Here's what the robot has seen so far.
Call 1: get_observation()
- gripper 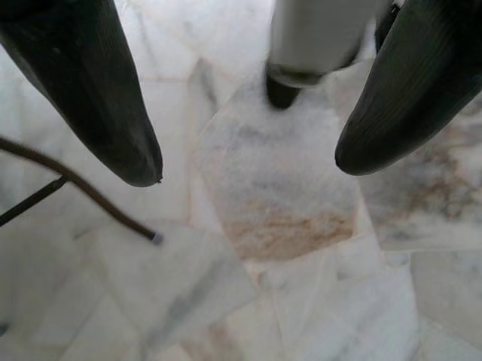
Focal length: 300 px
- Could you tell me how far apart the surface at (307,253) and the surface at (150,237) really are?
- roughly 351mm
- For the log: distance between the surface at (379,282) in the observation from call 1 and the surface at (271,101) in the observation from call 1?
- roughly 472mm
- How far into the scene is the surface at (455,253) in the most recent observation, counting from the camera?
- roughly 656mm
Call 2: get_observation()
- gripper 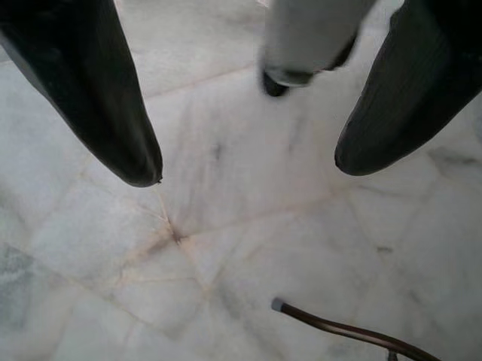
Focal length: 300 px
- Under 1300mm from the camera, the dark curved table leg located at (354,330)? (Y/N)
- Y
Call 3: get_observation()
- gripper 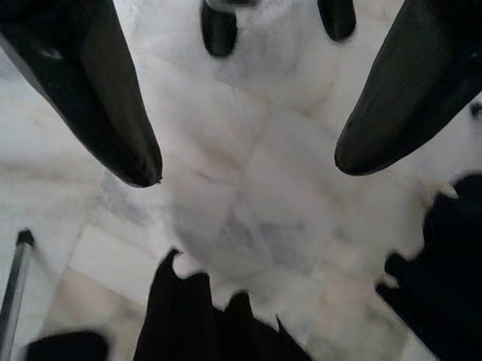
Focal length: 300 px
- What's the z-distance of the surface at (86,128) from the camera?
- roughly 64mm
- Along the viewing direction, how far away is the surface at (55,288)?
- roughly 672mm
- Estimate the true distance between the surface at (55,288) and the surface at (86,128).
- roughly 765mm
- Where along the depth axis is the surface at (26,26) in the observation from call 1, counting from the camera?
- roughly 85mm
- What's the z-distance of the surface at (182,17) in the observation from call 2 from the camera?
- roughly 652mm
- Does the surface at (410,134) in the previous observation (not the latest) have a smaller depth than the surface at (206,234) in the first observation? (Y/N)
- Y
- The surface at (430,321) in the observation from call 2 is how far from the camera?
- roughly 810mm
